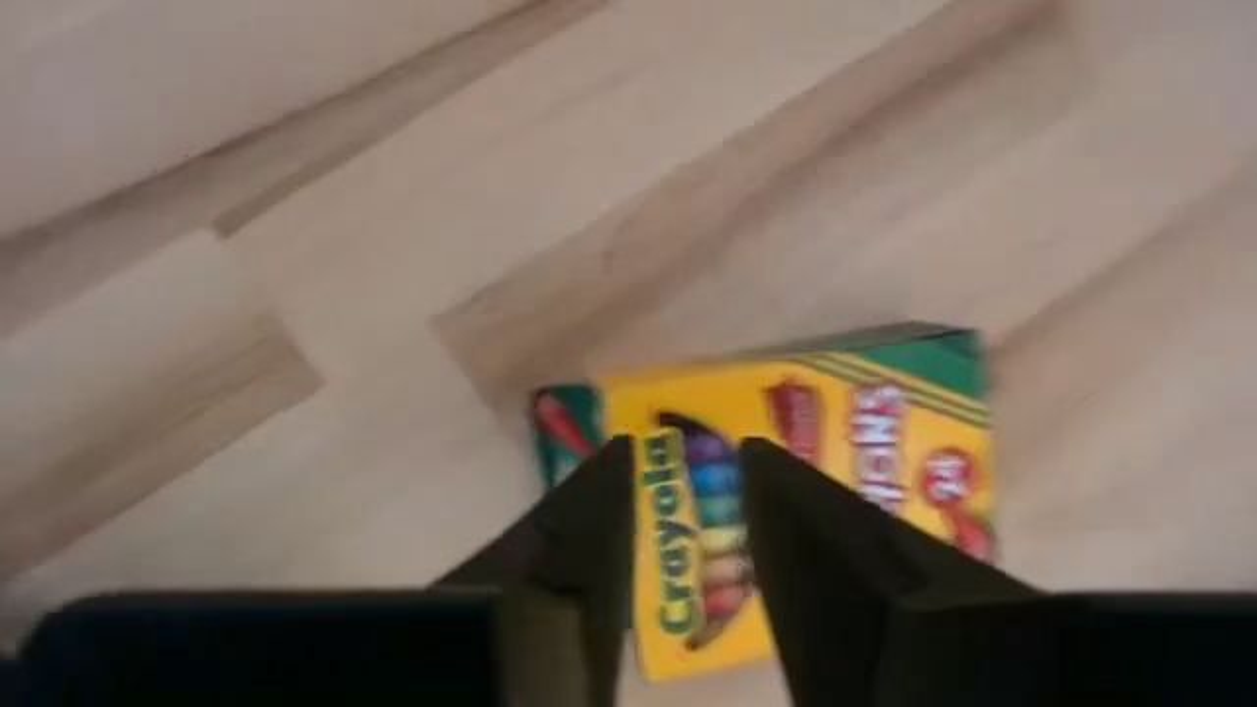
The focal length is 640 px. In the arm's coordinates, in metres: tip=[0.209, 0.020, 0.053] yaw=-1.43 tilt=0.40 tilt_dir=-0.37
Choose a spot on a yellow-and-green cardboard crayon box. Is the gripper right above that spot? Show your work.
Yellow-and-green cardboard crayon box: at (861, 399)
Spot straight below the gripper: (647, 442)
Gap right in the image ≈ 0.053 m
Gap up in the image ≈ 0.009 m
Image right, in the arm's axes = (cos(yaw), sin(yaw)) = (cos(-1.43), sin(-1.43)) = (0.140, -0.990)
Image up, in the arm's axes = (-sin(yaw), cos(yaw)) = (0.990, 0.140)
Move = gap right * image right + gap up * image up = 0.053 * (0.140, -0.990) + 0.009 * (0.990, 0.140) = (0.016, -0.051) m
Goal = tip + move = (0.209, 0.020) + (0.016, -0.051) = (0.225, -0.031) m
Length of the move = sqrt(0.016^2 + (-0.051)^2) = 0.053 m
Lined up (within 0.02 m)? 0.053 >= 0.02, so no
